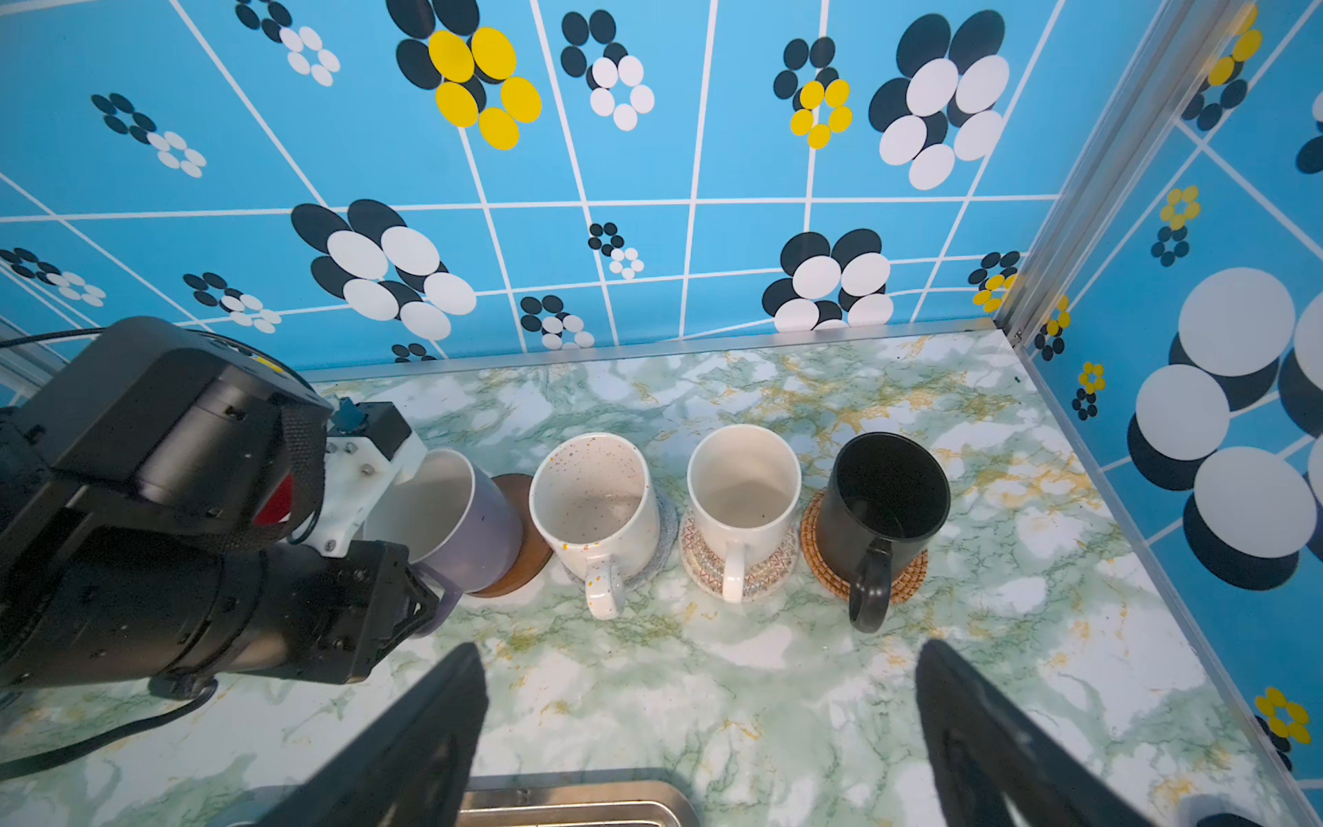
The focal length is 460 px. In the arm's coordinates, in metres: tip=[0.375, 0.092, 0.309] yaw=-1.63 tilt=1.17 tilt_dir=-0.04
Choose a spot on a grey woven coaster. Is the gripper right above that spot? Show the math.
Grey woven coaster: at (668, 532)
Where the gripper would land: (708, 780)
Offset right in the picture ~ -0.032 m
Offset up in the picture ~ 0.168 m
Picture right, in the arm's axes = (cos(yaw), sin(yaw)) = (cos(-1.63), sin(-1.63)) = (-0.059, -0.998)
Picture up, in the arm's axes = (-sin(yaw), cos(yaw)) = (0.998, -0.059)
Move = offset right * picture right + offset up * picture up = -0.032 * (-0.059, -0.998) + 0.168 * (0.998, -0.059) = (0.170, 0.022) m
Target = tip + move = (0.375, 0.092) + (0.170, 0.022) = (0.545, 0.114) m
Distance to move = sqrt(0.170**2 + 0.022**2) = 0.171 m
Lined up (within 0.02 m)? 0.171 >= 0.02, so no
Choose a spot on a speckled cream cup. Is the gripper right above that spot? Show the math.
Speckled cream cup: at (590, 492)
Where the gripper would land: (708, 780)
Offset right in the picture ~ -0.103 m
Offset up in the picture ~ 0.194 m
Picture right, in the arm's axes = (cos(yaw), sin(yaw)) = (cos(-1.63), sin(-1.63)) = (-0.059, -0.998)
Picture up, in the arm's axes = (-sin(yaw), cos(yaw)) = (0.998, -0.059)
Move = offset right * picture right + offset up * picture up = -0.103 * (-0.059, -0.998) + 0.194 * (0.998, -0.059) = (0.200, 0.091) m
Target = tip + move = (0.375, 0.092) + (0.200, 0.091) = (0.575, 0.183) m
Distance to move = sqrt(0.200**2 + 0.091**2) = 0.220 m
Lined up (within 0.02 m)? 0.220 >= 0.02, so no
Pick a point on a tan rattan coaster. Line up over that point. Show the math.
Tan rattan coaster: at (907, 584)
Where the gripper would land: (708, 780)
Offset right in the picture ~ 0.167 m
Offset up in the picture ~ 0.122 m
Picture right, in the arm's axes = (cos(yaw), sin(yaw)) = (cos(-1.63), sin(-1.63)) = (-0.059, -0.998)
Picture up, in the arm's axes = (-sin(yaw), cos(yaw)) = (0.998, -0.059)
Move = offset right * picture right + offset up * picture up = 0.167 * (-0.059, -0.998) + 0.122 * (0.998, -0.059) = (0.112, -0.174) m
Target = tip + move = (0.375, 0.092) + (0.112, -0.174) = (0.487, -0.082) m
Distance to move = sqrt(0.112**2 + (-0.174)**2) = 0.207 m
Lined up to begin with (within 0.02 m)? 0.207 >= 0.02, so no
